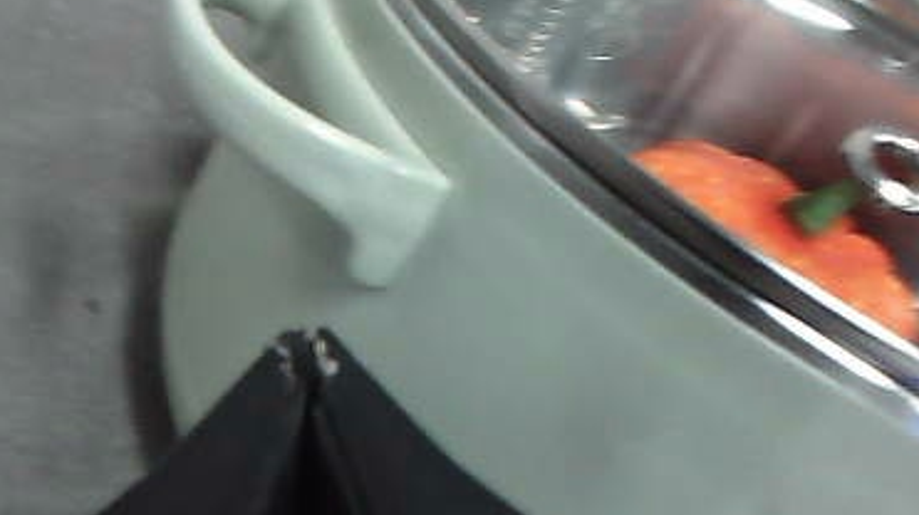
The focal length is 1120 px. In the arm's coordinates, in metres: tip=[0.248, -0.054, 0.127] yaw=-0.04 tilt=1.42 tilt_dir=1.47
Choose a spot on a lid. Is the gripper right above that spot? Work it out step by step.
Lid: pixel (863, 186)
Where the gripper would land: below the picture
Error right in the picture ≈ 0.149 m
Error up in the picture ≈ 0.132 m
Picture right, in the arm's axes = (cos(yaw), sin(yaw)) = (cos(-0.04), sin(-0.04)) = (0.999, -0.040)
Picture up, in the arm's axes = (-sin(yaw), cos(yaw)) = (0.040, 0.999)
Move = error right × picture right + error up × picture up = 0.149 × (0.999, -0.040) + 0.132 × (0.040, 0.999) = (0.154, 0.126) m
Goal = tip + move = (0.248, -0.054) + (0.154, 0.126) = (0.402, 0.072) m
Length of the move = √(0.154² + 0.126²) = 0.199 m
Lined up (within 0.02 m)? 0.199 ≥ 0.02, so no
